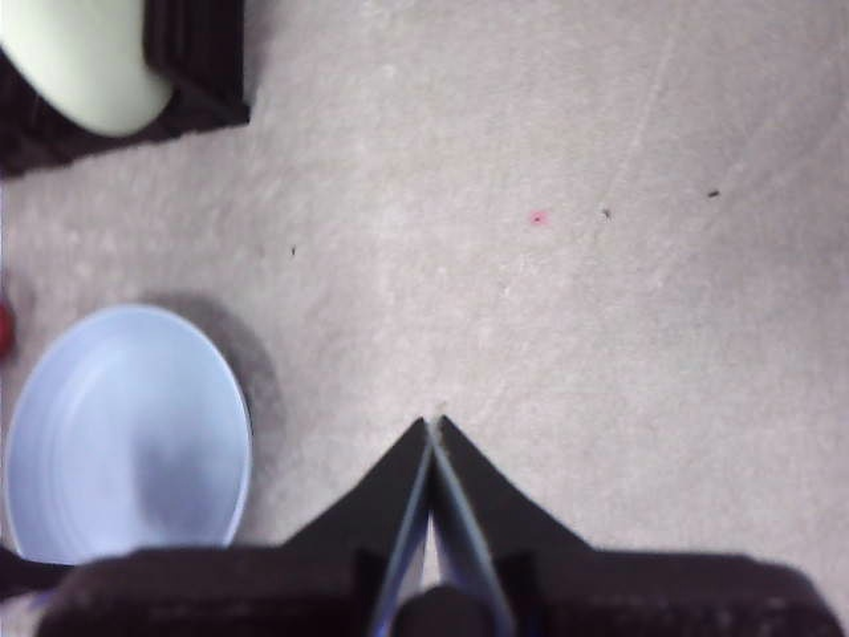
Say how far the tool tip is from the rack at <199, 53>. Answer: 35.0 centimetres.
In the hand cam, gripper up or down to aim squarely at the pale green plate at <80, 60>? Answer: Up.
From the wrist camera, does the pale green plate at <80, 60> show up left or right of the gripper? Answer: Left.
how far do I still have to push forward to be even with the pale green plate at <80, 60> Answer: 21.8 centimetres.
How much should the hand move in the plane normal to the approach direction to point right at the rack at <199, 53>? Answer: Left by 14.9 centimetres, up by 9.0 centimetres.
